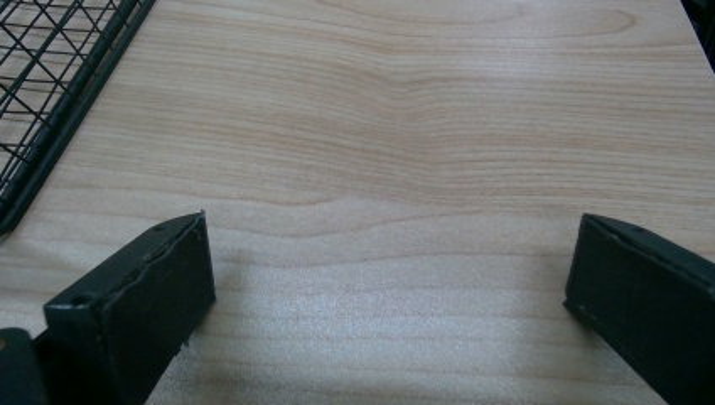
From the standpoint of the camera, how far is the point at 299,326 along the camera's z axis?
0.092m

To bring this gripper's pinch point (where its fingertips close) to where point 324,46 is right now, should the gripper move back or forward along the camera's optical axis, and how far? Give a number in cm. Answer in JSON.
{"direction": "forward", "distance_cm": 2.4}

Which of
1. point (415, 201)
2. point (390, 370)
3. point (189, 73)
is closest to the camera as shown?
point (390, 370)

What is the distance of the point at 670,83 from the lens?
12.7 cm

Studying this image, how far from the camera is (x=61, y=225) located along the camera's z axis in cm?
10.5

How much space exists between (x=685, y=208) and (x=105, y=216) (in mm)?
168

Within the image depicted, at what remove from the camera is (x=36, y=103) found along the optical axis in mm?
125

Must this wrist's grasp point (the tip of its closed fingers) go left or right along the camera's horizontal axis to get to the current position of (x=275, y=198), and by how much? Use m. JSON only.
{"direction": "left", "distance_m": 0.033}

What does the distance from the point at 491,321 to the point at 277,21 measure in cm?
13.1

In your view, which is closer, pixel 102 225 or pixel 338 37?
pixel 102 225

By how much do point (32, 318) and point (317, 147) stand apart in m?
0.087

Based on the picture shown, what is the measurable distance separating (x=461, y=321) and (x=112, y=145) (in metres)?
0.118

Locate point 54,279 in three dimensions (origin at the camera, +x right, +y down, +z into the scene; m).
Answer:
(-0.081, 0.021, 0.098)

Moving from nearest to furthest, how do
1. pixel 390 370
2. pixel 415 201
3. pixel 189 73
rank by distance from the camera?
pixel 390 370 < pixel 415 201 < pixel 189 73

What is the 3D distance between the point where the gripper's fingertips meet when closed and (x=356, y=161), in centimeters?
2.1

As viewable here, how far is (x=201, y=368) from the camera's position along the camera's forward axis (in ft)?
0.287

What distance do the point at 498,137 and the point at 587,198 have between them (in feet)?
0.103

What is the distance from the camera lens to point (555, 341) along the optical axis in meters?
0.090

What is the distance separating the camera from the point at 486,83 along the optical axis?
128 millimetres

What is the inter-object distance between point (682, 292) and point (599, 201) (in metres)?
0.055

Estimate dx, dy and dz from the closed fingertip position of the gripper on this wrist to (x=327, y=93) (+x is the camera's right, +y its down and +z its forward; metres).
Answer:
(-0.019, -0.044, 0.014)

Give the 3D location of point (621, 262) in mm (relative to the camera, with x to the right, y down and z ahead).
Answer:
(49, 11, 68)

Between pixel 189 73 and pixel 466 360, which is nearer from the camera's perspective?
pixel 466 360

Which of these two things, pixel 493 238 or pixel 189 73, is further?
pixel 189 73

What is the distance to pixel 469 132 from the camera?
11.8cm

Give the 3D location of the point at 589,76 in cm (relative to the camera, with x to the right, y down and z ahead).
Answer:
(8.2, -4.4, 12.9)

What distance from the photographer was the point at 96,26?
13.2cm
